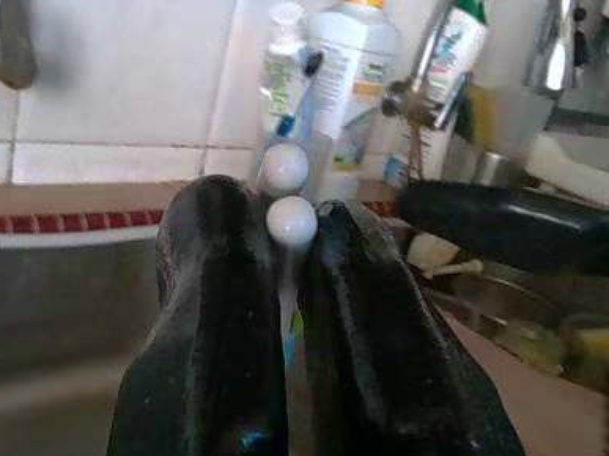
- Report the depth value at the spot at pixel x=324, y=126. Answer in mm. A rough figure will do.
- 623 mm, roughly.
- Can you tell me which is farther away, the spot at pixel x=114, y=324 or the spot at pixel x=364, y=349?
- Farther: the spot at pixel x=114, y=324
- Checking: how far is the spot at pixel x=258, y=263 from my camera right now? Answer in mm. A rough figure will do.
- About 83 mm.
